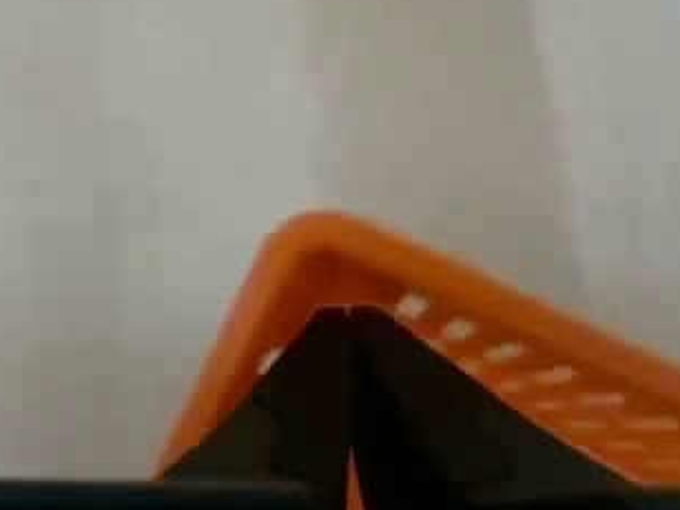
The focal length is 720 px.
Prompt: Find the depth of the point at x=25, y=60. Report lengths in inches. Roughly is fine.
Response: about 6 in

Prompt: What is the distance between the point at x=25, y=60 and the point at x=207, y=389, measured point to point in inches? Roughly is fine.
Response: about 3 in

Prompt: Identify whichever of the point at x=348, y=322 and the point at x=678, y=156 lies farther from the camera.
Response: the point at x=678, y=156

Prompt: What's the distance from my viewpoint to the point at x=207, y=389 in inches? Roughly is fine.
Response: about 6 in

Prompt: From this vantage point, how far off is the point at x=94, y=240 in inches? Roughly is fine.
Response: about 6 in

